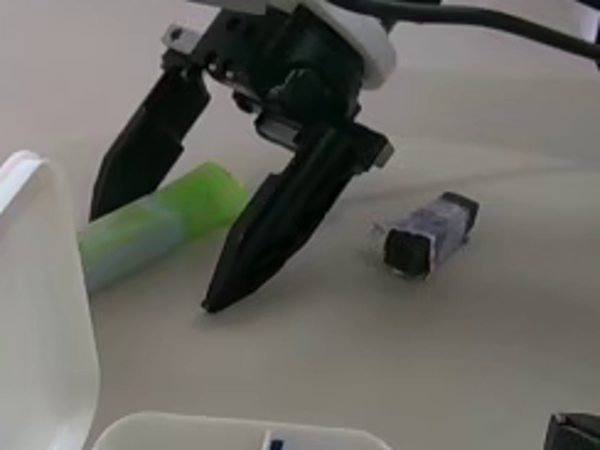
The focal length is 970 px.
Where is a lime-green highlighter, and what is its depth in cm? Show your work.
Pixel: (202, 202)
Opposite edges: (145, 196), (172, 249)
Size in pixels = sqrt((172 - 145)^2 + (249 - 196)^2) = 59 px
Physical size ≈ 2.1 cm
Distance from the camera = focal length * physical size / size in pixels = 970 * 2.1 / 59 = 34.5 cm
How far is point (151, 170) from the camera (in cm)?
36.6
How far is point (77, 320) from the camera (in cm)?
24.4
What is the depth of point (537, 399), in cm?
27.3
